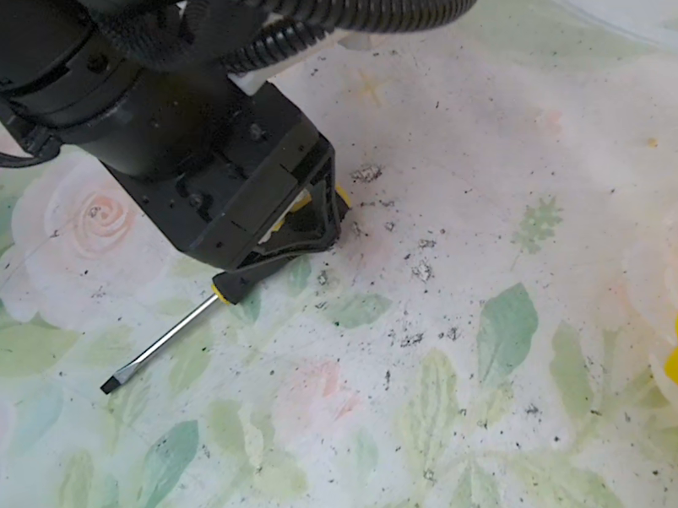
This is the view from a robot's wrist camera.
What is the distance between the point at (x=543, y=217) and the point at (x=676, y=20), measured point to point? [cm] 15.9
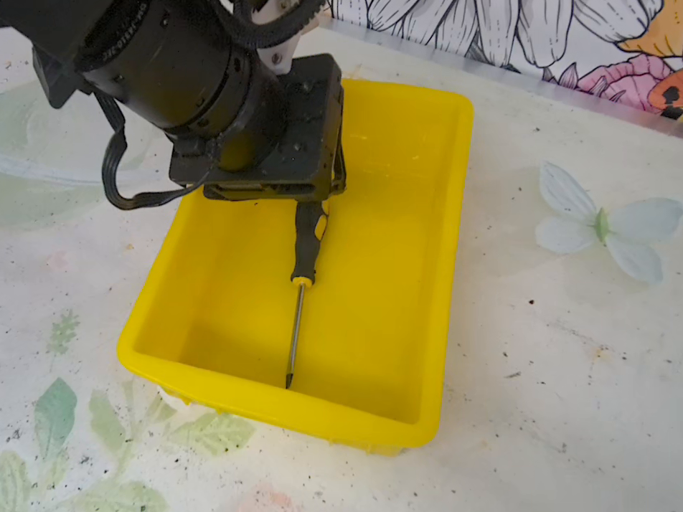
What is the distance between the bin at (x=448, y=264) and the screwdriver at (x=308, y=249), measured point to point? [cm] 10.8
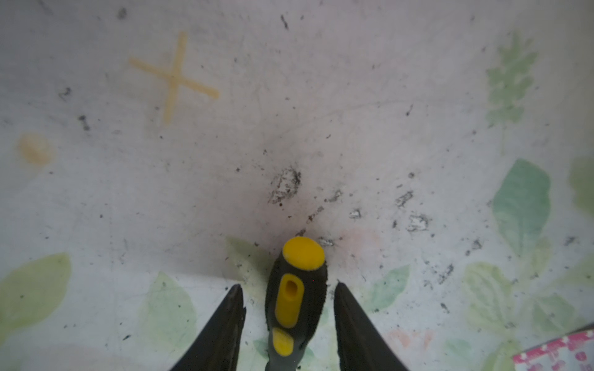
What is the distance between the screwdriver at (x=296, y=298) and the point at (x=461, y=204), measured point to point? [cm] 9.1
